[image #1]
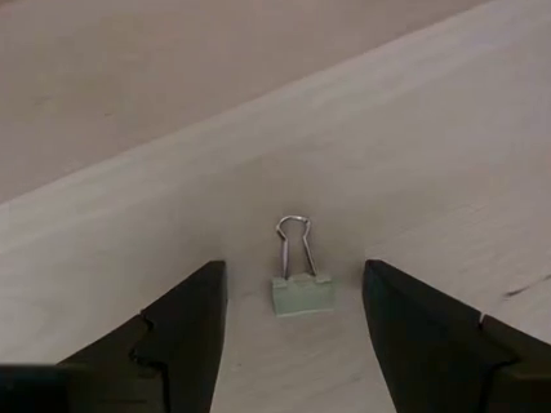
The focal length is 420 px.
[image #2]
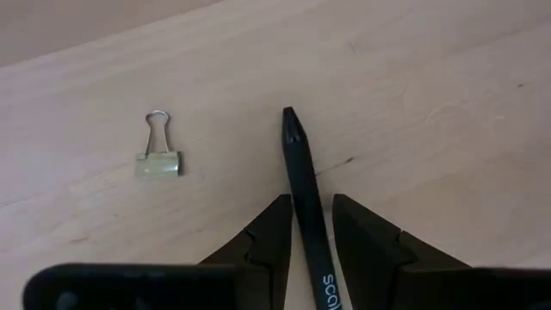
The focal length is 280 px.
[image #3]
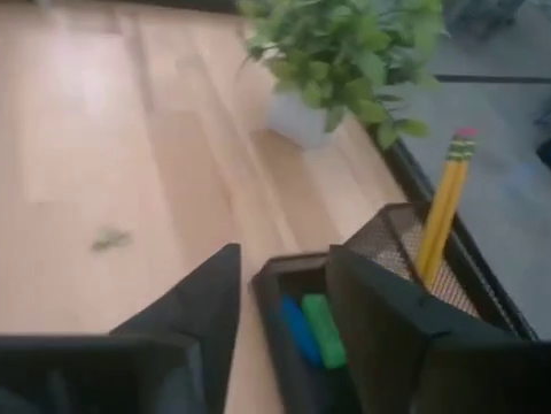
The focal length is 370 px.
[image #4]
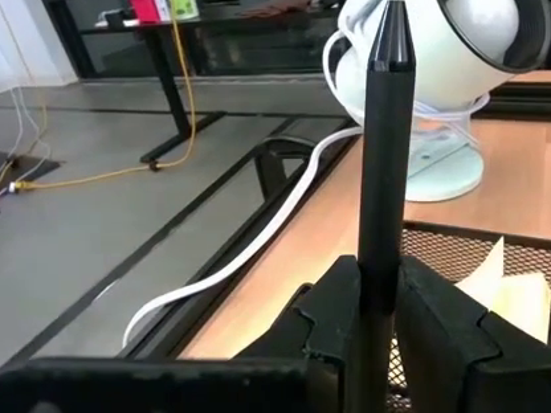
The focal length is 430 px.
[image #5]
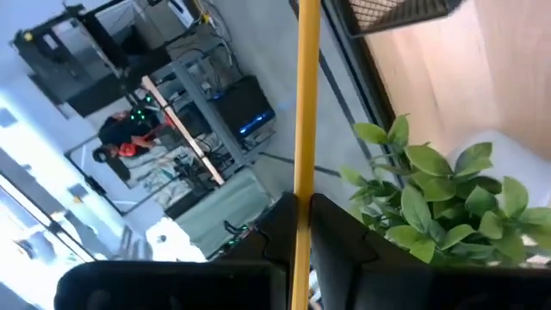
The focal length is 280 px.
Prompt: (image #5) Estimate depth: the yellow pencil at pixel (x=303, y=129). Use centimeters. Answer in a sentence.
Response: The distance between the lens and the yellow pencil at pixel (x=303, y=129) is 9.8 cm.

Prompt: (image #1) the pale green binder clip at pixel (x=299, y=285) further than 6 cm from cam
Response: Yes.

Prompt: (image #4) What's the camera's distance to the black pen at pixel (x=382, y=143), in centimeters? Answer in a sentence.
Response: The distance between the camera and the black pen at pixel (x=382, y=143) comes out to 8.5 cm.

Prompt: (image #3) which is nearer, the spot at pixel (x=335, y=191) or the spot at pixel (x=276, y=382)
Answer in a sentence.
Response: From the camera's viewpoint, the closer of the spot at pixel (x=335, y=191) and the spot at pixel (x=276, y=382) is the spot at pixel (x=276, y=382).

